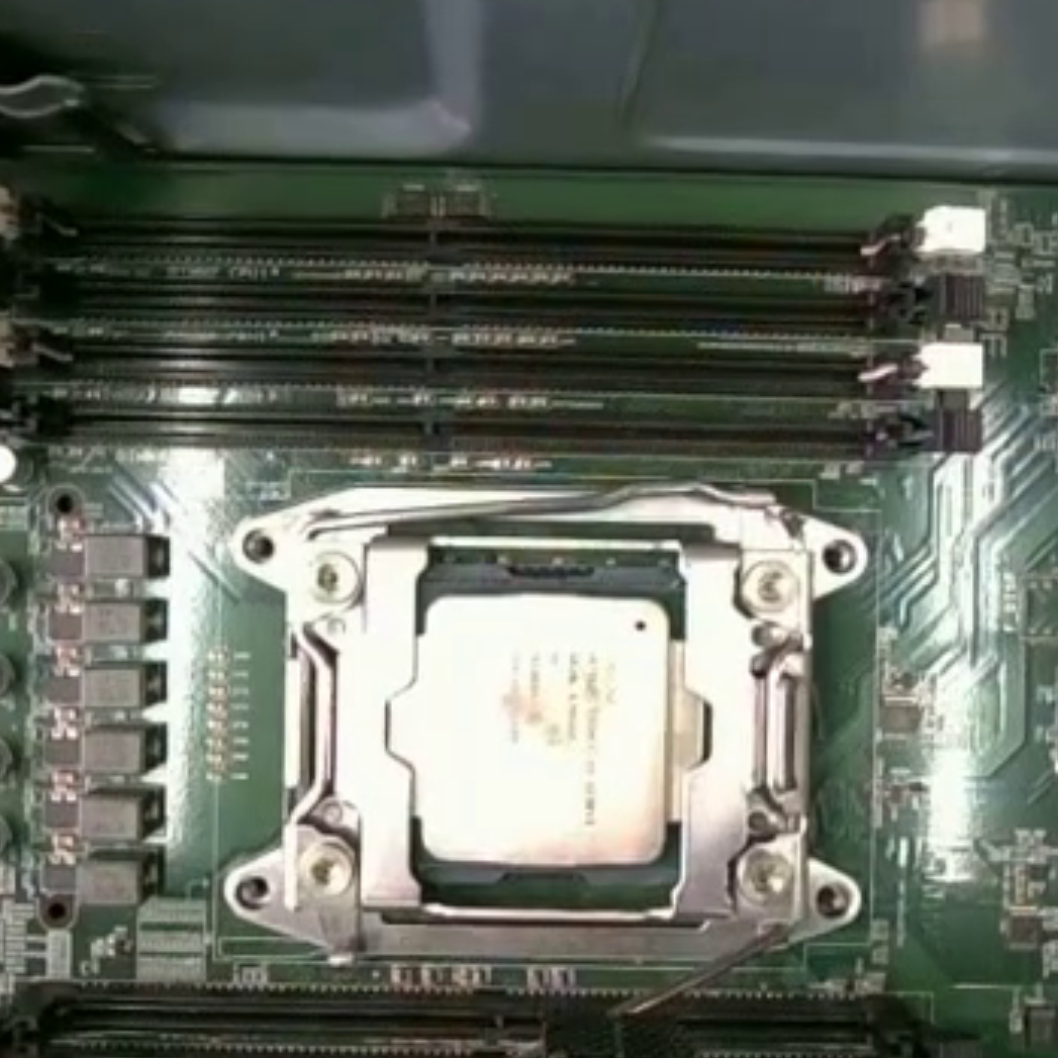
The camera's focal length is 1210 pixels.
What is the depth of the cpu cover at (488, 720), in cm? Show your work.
Physical size ≈ 8.3 cm
Edges: (287, 719), (812, 724)
Size in pixels = sqrt((812 - 287)^2 + (724 - 719)^2) = 525 px
Distance = focal length * physical size / size in pixels = 1210 * 8.3 / 525 = 19.1 cm
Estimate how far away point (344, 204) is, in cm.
19.4
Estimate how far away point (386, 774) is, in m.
0.188
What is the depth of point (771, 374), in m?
0.193
